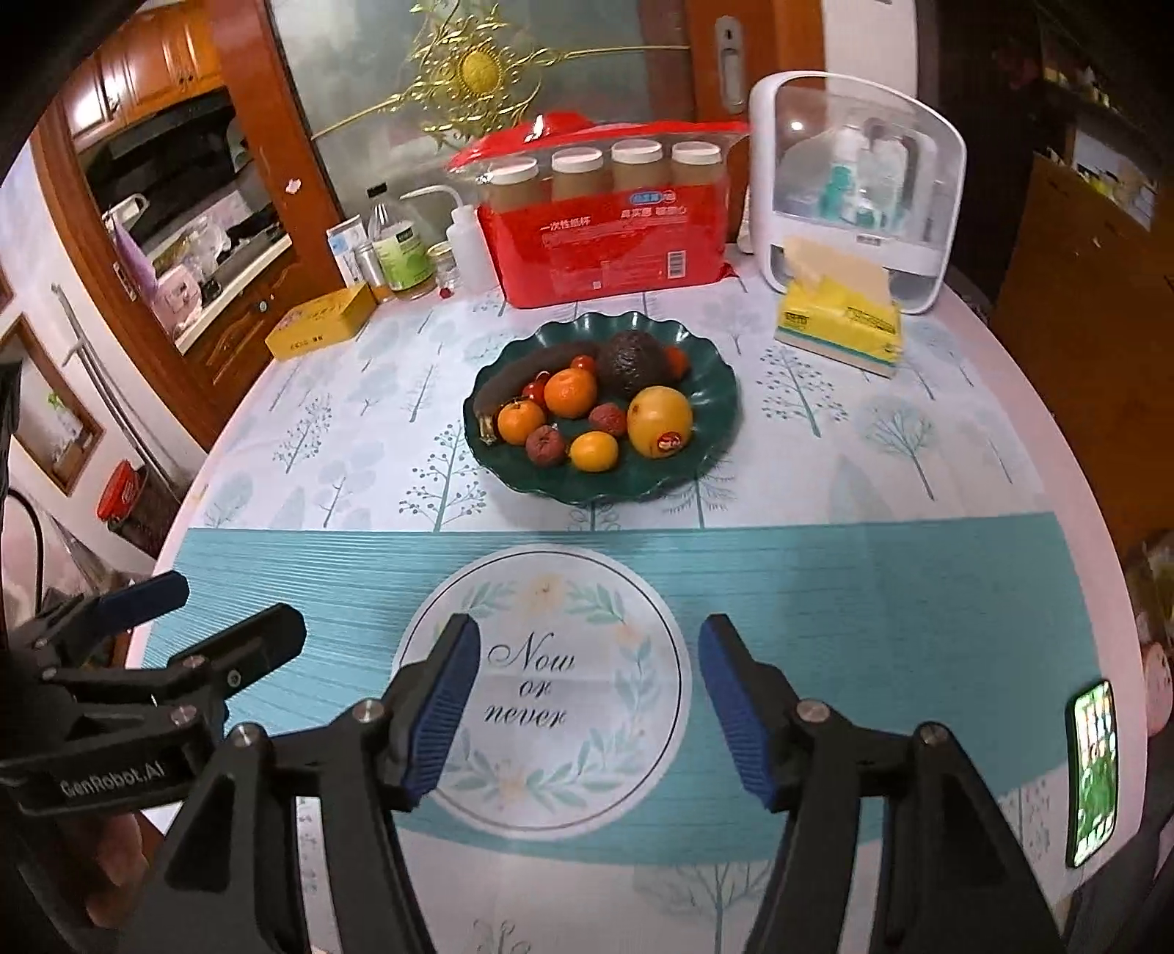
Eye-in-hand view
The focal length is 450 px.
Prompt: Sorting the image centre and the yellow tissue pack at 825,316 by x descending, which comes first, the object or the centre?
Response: The object

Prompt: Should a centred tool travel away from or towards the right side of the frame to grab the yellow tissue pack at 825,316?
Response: Towards

